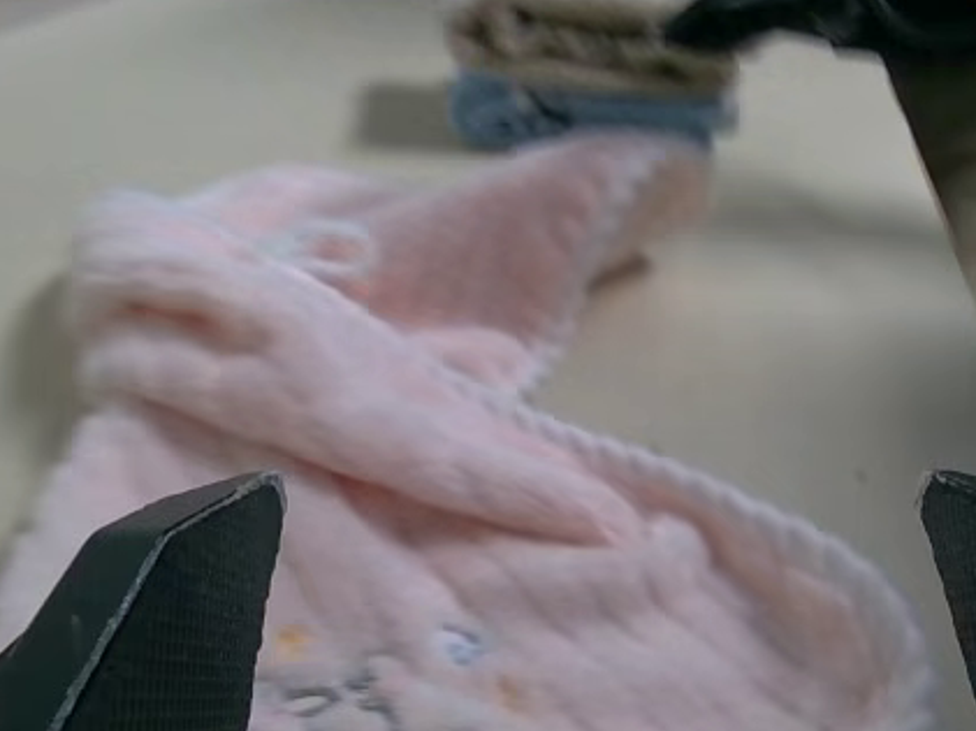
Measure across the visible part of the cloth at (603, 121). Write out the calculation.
Physical size ≈ 13.3 cm
Opposite edges: (451, 108), (714, 132)
Size in pixels = √((714 - 451)² + (132 - 108)²) = 264 px
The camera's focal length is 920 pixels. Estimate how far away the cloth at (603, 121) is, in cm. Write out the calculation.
Distance = focal length · physical size / size in pixels = 920 · 13.3 / 264 = 46.3 cm
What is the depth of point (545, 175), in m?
0.296
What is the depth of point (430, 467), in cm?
21.8
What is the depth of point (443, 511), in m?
0.222
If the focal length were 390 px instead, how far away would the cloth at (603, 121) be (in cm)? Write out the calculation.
Distance = focal length · physical size / size in pixels = 390 · 13.3 / 264 = 19.6 cm
